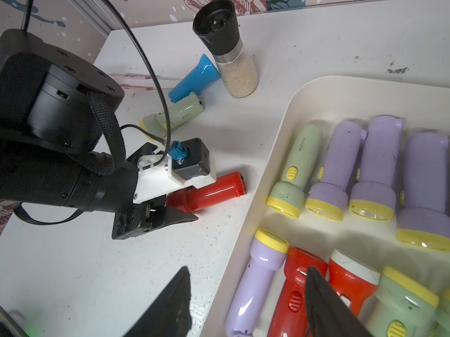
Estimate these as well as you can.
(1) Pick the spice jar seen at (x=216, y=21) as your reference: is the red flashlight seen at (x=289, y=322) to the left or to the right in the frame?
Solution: right
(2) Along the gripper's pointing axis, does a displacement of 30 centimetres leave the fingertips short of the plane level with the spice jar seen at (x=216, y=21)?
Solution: no
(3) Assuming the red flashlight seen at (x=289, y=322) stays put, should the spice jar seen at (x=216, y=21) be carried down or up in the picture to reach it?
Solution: down
